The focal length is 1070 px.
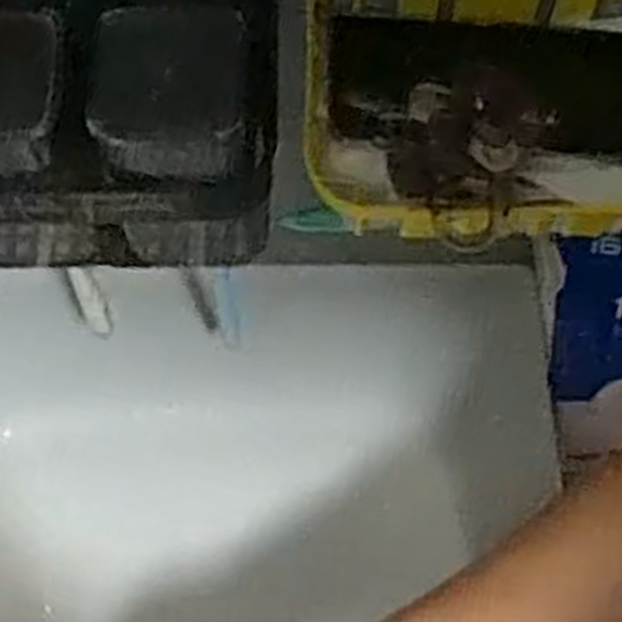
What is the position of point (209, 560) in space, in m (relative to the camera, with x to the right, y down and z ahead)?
(-0.069, 0.170, 0.745)

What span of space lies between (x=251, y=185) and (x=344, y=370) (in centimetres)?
28.4

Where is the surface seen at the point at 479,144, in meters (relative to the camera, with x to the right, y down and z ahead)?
(0.071, -0.071, 0.449)

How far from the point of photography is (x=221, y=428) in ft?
2.33

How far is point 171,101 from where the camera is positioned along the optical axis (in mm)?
435

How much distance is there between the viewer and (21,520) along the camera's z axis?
2.308 ft

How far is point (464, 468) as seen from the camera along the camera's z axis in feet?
2.36

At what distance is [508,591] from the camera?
1.584 feet

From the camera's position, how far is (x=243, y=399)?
0.70m

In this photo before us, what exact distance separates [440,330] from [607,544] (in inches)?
10.27

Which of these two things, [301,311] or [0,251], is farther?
[301,311]

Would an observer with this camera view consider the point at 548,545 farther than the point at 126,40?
Yes

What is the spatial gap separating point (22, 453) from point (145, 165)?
321 mm

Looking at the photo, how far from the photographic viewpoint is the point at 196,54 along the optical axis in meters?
0.43

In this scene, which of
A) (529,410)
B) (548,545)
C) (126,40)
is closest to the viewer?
(126,40)

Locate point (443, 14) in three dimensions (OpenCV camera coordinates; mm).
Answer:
(65, -146, 519)

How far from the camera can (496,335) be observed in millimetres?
702

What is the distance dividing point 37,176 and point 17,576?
1.202ft

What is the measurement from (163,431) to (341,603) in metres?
0.18

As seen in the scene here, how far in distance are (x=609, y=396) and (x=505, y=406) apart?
0.07 metres

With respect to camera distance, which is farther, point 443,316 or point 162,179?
point 443,316

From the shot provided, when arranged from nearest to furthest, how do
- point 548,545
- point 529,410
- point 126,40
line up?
point 126,40
point 548,545
point 529,410

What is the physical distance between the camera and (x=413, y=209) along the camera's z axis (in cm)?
47.3
